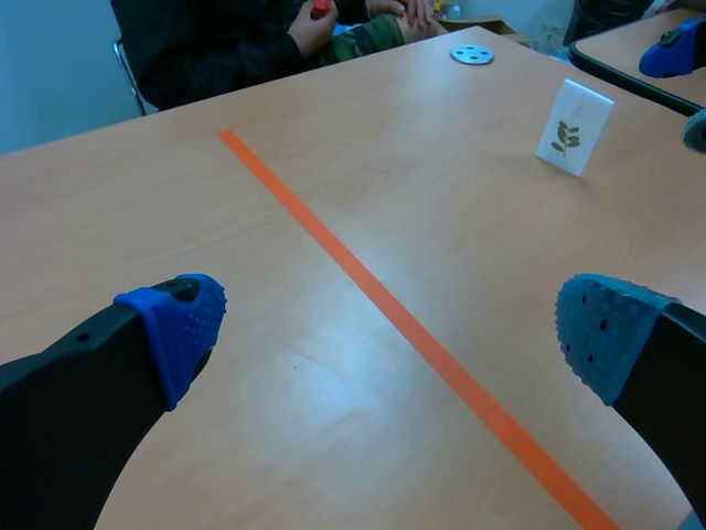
Prompt: Along whichever side is longest, how long is the leaf card at 574,126?
Response: ~9.3 centimetres

Prompt: Need depth of the leaf card at 574,126 from the camera.
Response: ~48.7 centimetres

Prompt: Before I do anything, I need to know how wide the leaf card at 574,126 is.
Response: ~6.2 centimetres

